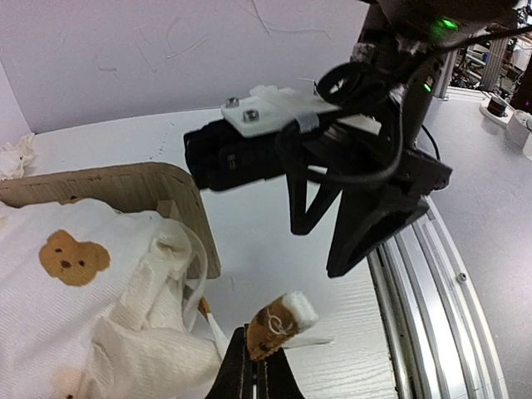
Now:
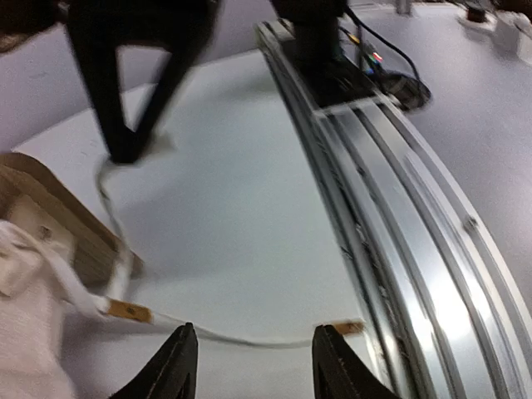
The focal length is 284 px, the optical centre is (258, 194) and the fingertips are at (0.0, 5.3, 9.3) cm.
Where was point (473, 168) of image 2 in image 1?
[469, 240]
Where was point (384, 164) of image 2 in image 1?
[410, 229]
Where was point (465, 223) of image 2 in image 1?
[458, 276]
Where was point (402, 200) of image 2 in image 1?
[419, 256]
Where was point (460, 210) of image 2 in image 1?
[455, 267]
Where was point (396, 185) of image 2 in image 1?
[416, 245]
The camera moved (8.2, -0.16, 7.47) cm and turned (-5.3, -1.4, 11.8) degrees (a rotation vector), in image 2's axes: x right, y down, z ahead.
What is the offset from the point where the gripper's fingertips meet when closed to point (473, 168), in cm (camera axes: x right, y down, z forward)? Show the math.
In image 1: (469, 240)
Lens distortion: too large to triangulate
Depth by eye ~ 20.4 cm
Right of the camera ~ 19.4 cm
Down from the camera ~ -2.4 cm
From the fingertips = (right, down, depth) - fingertips = (19.4, -2.4, 20.4) - (0.0, 5.3, 9.3) = (19.4, -7.7, 11.1) cm
If I closed now, would that point be between the fingertips? no
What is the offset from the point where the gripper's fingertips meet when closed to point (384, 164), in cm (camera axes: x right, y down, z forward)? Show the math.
In image 1: (410, 229)
Lens distortion: too large to triangulate
Depth by eye ~ 22.9 cm
Right of the camera ~ 11.0 cm
Down from the camera ~ -2.6 cm
From the fingertips = (right, down, depth) - fingertips = (11.0, -2.6, 22.9) - (0.0, 5.3, 9.3) = (11.0, -7.9, 13.6) cm
If I closed now, would that point be between the fingertips? no
